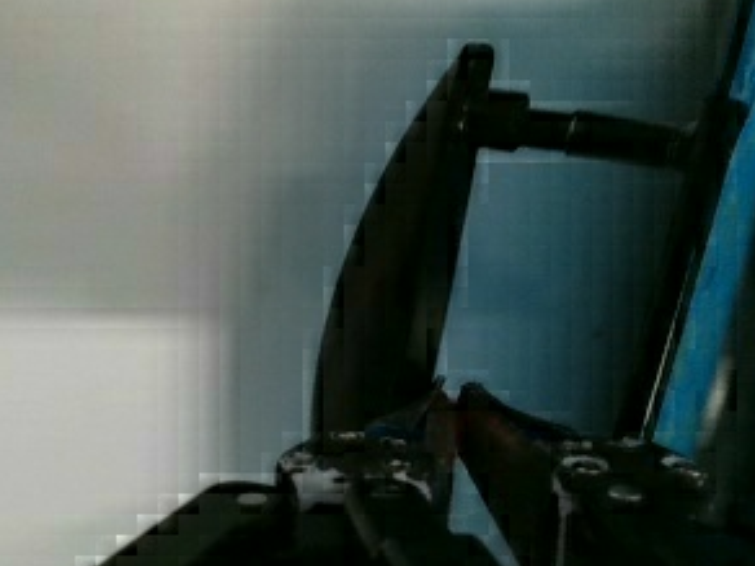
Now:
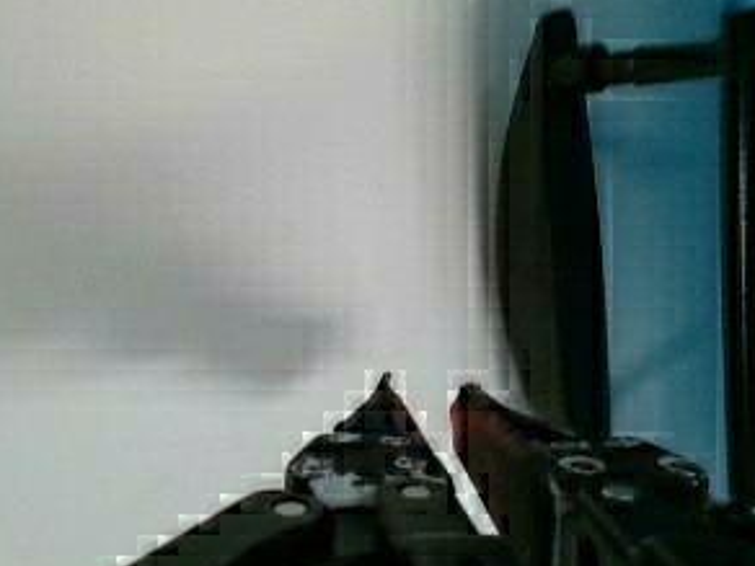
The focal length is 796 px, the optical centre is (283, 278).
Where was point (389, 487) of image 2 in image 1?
on the gripper
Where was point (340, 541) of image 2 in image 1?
on the gripper
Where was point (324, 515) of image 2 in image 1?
on the gripper
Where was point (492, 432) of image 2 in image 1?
on the gripper
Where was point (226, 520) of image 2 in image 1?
on the gripper
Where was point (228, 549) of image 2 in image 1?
on the gripper
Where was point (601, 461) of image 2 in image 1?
on the gripper
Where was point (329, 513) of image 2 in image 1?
on the gripper
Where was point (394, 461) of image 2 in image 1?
on the gripper
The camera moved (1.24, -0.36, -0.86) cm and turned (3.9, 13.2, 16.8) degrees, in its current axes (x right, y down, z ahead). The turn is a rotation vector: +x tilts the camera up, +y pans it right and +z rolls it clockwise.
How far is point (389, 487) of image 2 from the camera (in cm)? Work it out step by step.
Same point in image 1: it moves with the camera, so can't triangulate
Depth by eye: about 11.4 cm
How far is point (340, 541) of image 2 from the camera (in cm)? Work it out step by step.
Same point in image 1: it moves with the camera, so can't triangulate
Depth by eye: about 11.0 cm
